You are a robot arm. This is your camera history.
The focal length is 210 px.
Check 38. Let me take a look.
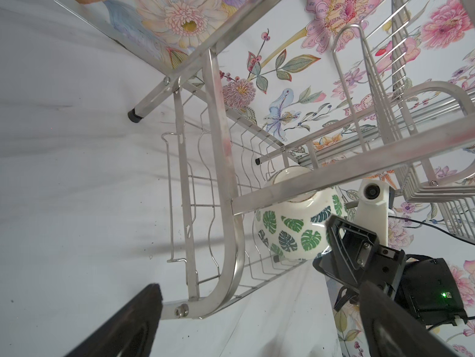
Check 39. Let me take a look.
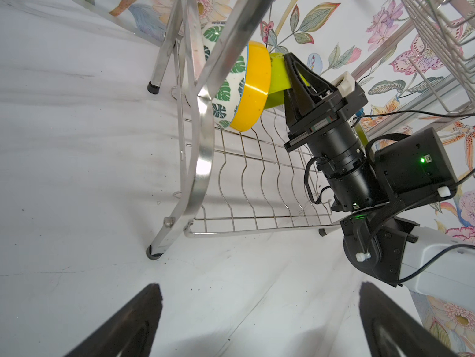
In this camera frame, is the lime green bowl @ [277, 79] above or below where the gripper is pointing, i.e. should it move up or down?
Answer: Shift up, then it points at the lime green bowl @ [277, 79].
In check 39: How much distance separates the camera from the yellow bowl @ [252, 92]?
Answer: It's 23.9 cm away.
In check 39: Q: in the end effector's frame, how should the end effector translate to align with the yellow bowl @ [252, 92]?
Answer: The move is 0.6 cm to the left and 6.5 cm up.
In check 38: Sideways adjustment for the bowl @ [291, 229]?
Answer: That's 3.5 cm to the right.
